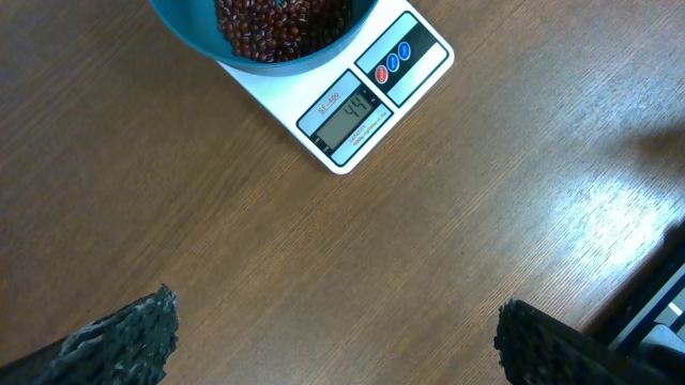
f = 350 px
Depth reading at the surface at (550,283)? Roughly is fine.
approx. 31 centimeters
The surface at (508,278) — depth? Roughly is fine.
approx. 31 centimeters
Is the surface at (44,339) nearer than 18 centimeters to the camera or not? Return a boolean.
false
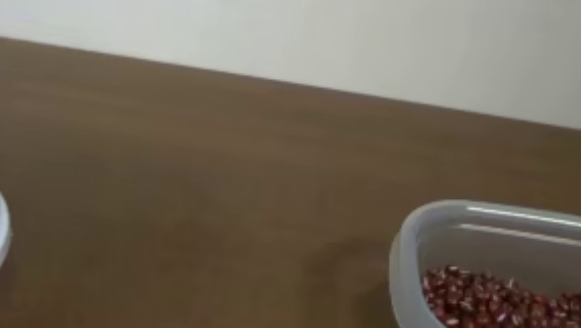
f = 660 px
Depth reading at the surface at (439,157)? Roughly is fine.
approx. 54 centimeters
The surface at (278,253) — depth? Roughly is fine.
approx. 40 centimeters
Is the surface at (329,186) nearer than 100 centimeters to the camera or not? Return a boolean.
true
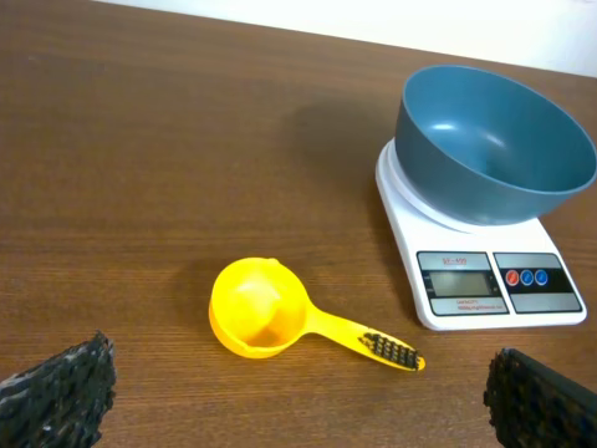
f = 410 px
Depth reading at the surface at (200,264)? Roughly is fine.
approx. 31 centimeters
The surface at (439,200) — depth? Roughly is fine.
approx. 32 centimeters
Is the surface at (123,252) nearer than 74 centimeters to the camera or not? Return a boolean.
true
